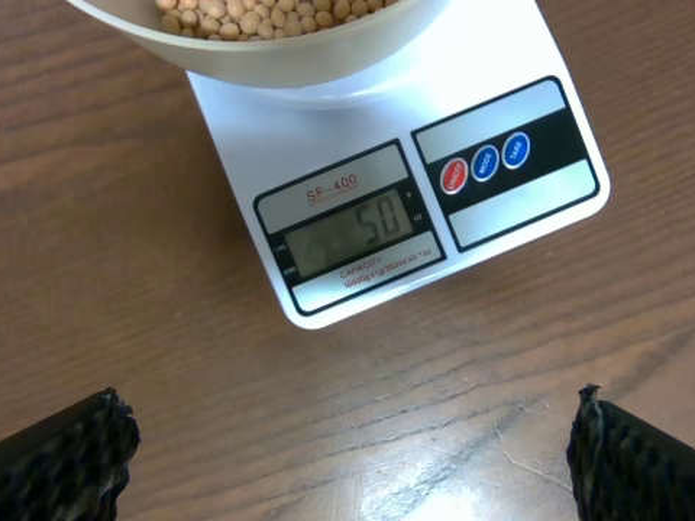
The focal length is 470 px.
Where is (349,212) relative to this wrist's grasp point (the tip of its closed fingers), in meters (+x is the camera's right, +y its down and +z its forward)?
(0.000, -0.054, 0.104)

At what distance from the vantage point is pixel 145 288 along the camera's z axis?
0.721 feet

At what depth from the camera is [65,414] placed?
0.08 metres

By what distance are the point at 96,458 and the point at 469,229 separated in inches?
6.18

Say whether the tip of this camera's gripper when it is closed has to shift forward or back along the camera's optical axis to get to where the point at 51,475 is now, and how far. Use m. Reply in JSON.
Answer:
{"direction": "back", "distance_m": 0.019}

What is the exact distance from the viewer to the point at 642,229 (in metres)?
0.21

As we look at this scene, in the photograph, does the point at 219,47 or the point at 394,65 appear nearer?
the point at 219,47

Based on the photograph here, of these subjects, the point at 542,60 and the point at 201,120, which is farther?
the point at 201,120

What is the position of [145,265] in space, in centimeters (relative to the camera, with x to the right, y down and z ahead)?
(-9.4, 0.2, 22.1)

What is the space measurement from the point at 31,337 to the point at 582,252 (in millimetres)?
258

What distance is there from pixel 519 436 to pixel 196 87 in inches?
8.16

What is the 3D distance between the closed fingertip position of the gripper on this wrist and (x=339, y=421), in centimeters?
12.2

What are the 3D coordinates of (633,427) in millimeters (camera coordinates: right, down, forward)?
(50, 29, 80)

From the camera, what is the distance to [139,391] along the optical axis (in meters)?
0.22

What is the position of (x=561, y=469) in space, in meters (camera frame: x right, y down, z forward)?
(0.094, 0.092, 0.204)

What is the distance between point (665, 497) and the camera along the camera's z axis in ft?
0.23

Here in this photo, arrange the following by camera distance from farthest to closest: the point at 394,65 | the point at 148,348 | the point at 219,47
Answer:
the point at 148,348 > the point at 394,65 > the point at 219,47

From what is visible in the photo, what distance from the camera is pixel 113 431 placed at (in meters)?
0.09

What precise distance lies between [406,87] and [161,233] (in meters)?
0.13

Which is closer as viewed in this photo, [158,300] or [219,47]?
[219,47]

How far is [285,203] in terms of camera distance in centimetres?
19.9

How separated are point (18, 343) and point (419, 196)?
19.7cm

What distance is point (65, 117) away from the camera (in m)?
0.23

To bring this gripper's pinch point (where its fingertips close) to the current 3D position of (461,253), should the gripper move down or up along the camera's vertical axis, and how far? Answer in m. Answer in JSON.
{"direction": "up", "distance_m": 0.037}

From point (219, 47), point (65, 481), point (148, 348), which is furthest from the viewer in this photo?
point (148, 348)

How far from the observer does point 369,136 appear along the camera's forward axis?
0.650 feet

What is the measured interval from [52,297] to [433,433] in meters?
0.19
